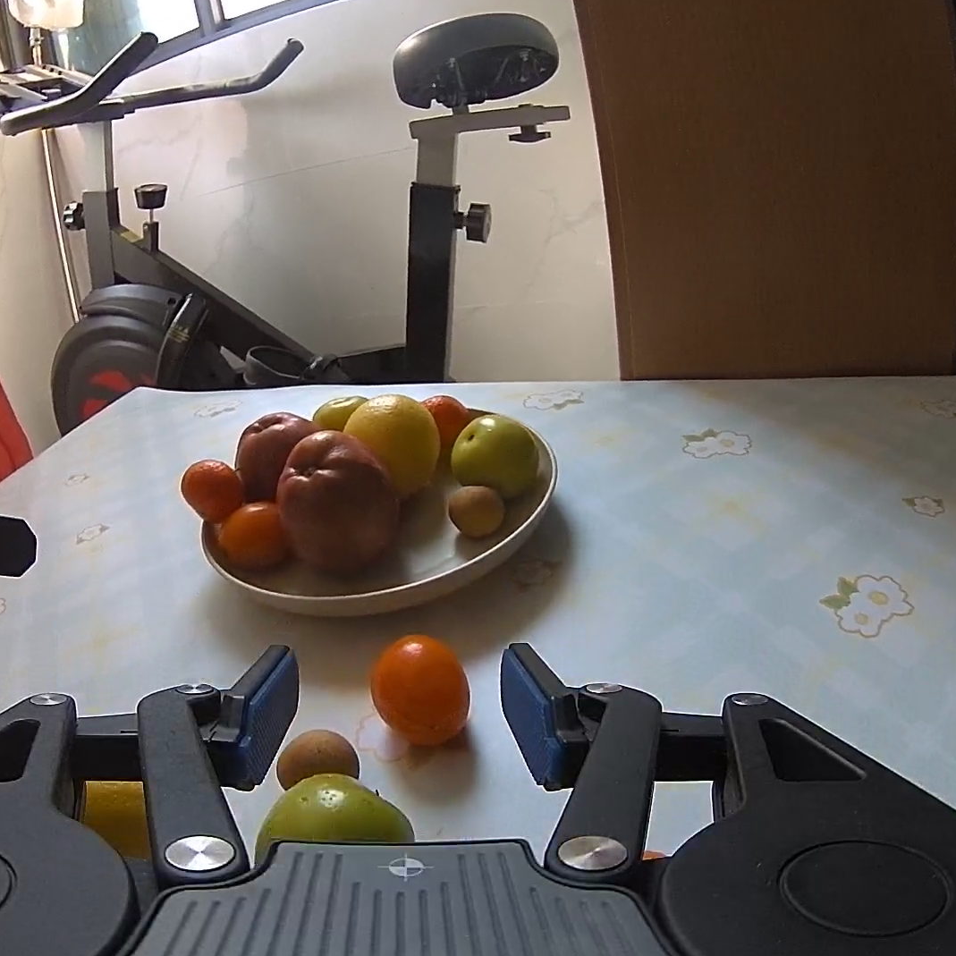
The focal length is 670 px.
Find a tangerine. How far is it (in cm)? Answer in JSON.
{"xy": [420, 689], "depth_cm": 23.3}
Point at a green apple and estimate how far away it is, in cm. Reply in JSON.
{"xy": [335, 812], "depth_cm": 17.9}
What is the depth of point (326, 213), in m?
1.177
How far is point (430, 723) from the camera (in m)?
0.231
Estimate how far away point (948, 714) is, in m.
0.182
